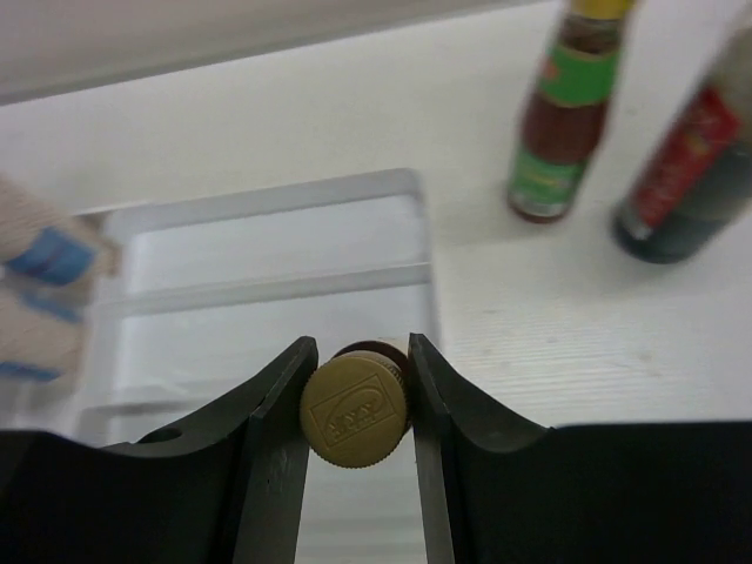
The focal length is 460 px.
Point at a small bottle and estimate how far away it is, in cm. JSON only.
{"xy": [355, 409], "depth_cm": 10.8}
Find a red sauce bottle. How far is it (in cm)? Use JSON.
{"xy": [564, 112], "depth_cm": 24.6}
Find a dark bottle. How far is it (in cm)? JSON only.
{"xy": [693, 176], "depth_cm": 24.3}
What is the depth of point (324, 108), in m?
0.433
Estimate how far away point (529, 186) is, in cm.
31.6
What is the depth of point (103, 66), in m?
0.512
